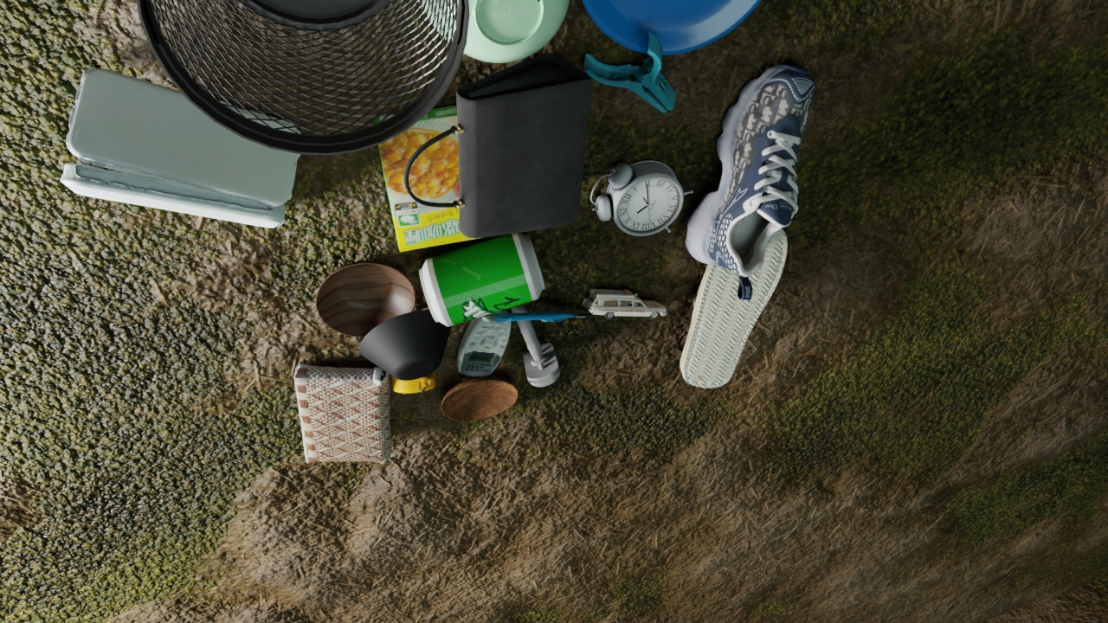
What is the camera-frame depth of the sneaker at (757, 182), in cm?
94.1
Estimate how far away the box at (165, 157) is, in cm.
81.6
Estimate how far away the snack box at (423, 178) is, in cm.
90.3
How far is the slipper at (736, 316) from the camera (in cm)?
112.5
